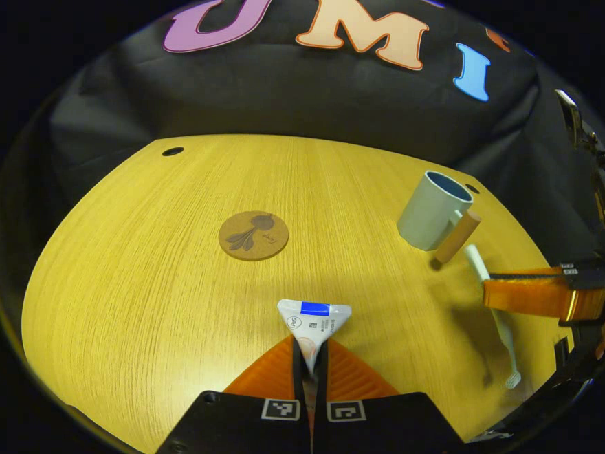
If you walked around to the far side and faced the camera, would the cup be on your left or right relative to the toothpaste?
left
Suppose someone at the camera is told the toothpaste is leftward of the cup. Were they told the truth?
yes
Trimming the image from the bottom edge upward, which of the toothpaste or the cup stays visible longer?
the cup
